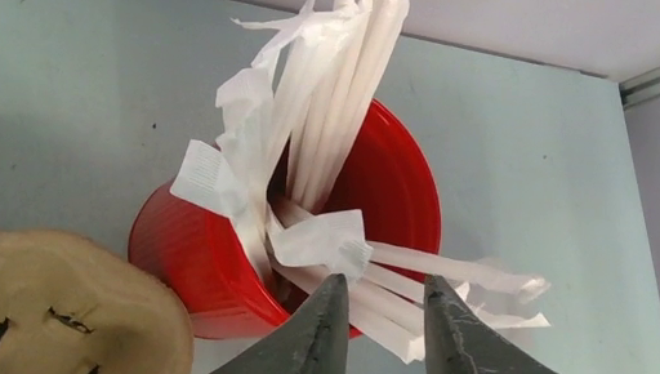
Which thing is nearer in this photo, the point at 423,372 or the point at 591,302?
the point at 423,372

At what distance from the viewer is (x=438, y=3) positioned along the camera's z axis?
0.450 metres

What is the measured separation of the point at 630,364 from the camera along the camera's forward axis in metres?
0.553

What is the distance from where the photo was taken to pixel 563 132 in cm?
58.0

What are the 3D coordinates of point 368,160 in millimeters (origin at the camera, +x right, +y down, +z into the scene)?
(19, -13, 271)

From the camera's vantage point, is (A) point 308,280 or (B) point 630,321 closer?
(A) point 308,280

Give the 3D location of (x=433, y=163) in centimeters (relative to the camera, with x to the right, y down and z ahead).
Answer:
(9.0, -2.0, 46.8)

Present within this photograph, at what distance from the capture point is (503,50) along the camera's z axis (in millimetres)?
555

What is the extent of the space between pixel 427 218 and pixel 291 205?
0.064 meters

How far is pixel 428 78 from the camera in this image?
0.490 meters

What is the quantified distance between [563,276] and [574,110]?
0.195 m

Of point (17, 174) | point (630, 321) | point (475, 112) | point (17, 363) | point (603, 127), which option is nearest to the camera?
point (17, 363)

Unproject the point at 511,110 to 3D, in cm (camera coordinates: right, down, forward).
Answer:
(18.1, -7.6, 54.0)

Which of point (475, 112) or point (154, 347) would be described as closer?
point (154, 347)

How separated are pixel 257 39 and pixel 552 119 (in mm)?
333

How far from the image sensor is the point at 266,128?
6.46 inches

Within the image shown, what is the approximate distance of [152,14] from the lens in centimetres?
37.2

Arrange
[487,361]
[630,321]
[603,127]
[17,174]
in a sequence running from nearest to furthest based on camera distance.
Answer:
1. [487,361]
2. [17,174]
3. [630,321]
4. [603,127]

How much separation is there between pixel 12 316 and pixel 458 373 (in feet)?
0.831

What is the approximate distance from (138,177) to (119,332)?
100mm

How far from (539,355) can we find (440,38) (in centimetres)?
30.7

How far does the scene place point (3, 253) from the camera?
0.796 feet

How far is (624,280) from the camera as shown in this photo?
0.579 meters
